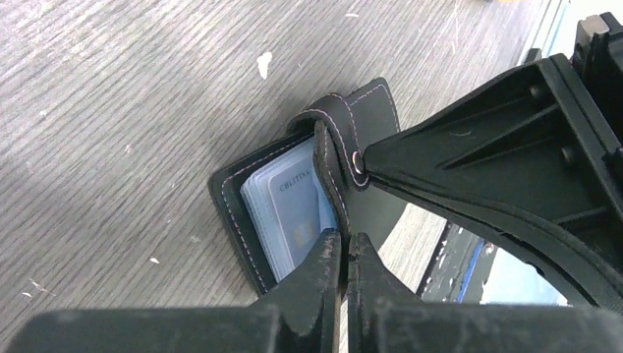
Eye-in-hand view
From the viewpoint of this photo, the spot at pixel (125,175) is 0.131 metres away.
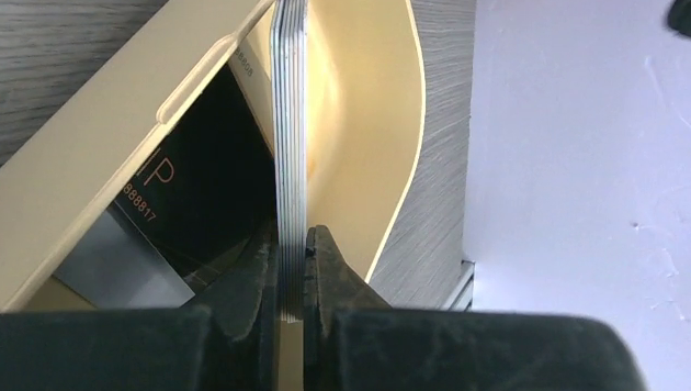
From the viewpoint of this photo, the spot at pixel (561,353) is 0.034 metres away.
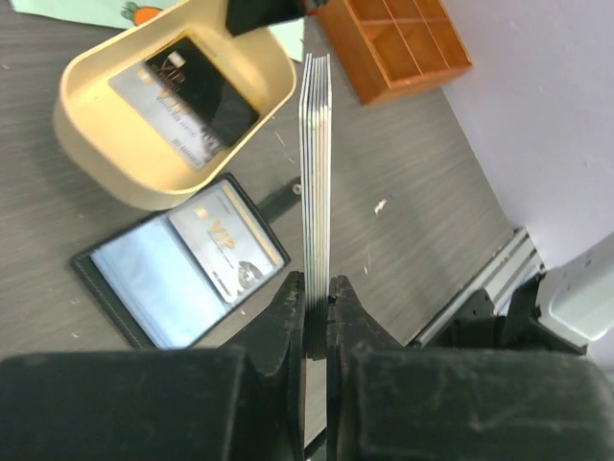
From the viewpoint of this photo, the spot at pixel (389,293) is 0.470 metres away.
